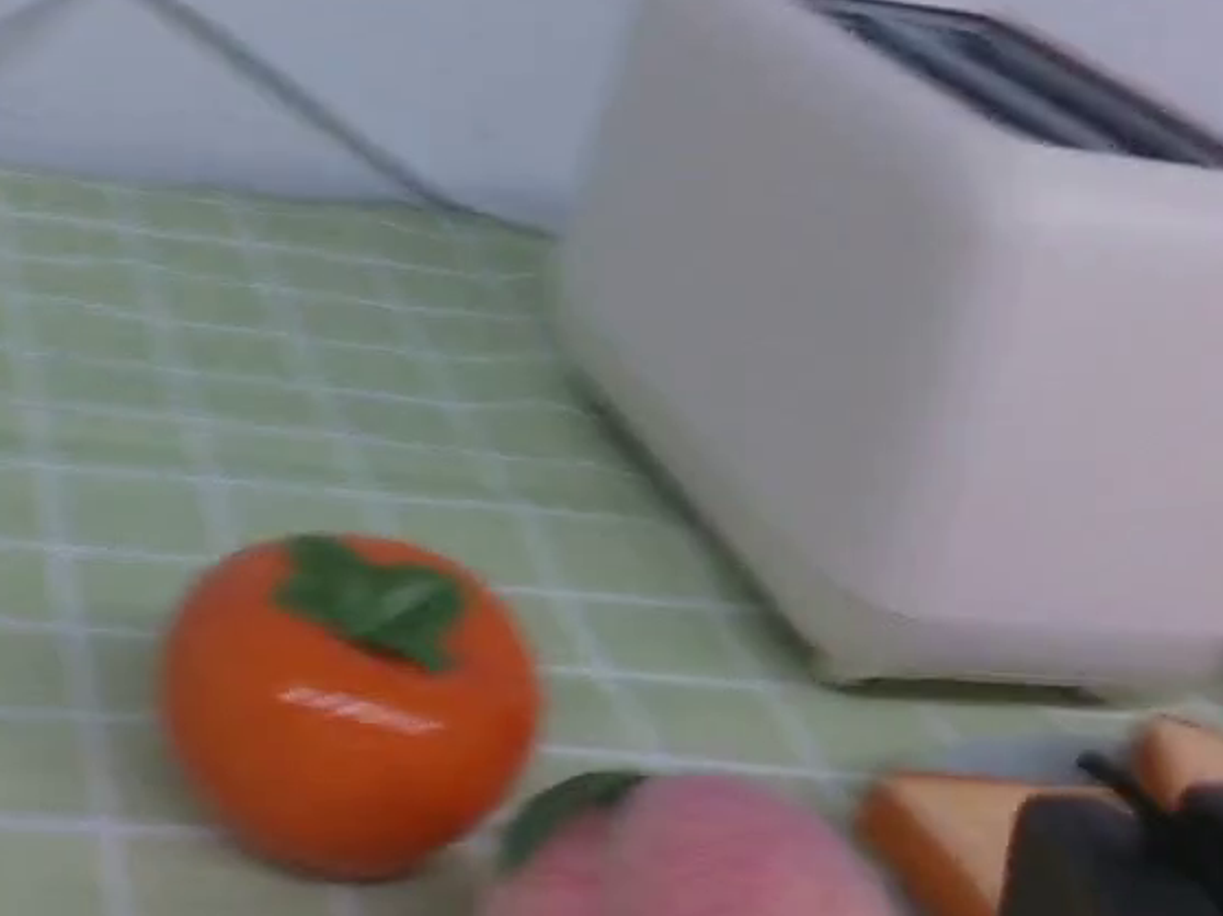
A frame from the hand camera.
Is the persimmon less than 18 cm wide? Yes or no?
Yes.
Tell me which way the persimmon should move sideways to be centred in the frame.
right
